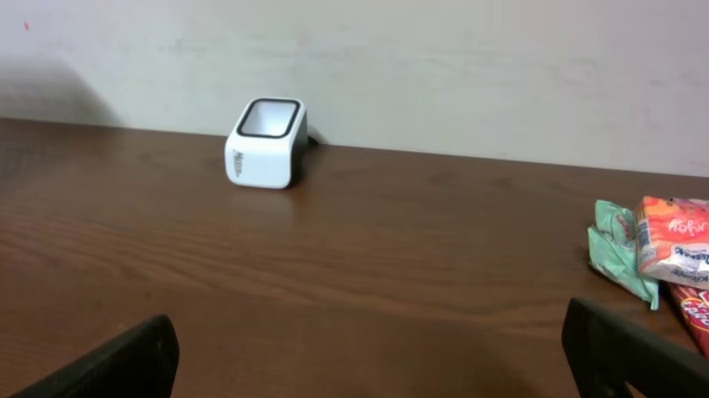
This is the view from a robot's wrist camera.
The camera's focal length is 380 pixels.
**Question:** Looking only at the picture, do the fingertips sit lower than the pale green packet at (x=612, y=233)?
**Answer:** yes

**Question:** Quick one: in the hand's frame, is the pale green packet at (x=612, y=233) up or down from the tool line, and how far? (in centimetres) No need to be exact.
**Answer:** 11 down

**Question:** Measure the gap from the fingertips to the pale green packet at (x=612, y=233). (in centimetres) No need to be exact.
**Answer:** 37

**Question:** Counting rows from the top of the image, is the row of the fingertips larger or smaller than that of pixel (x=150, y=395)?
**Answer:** smaller

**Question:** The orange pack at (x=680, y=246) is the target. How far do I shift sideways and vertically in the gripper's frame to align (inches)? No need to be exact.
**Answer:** 10 right, 4 down

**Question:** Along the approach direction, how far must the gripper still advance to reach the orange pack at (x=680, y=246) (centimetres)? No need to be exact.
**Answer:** 20

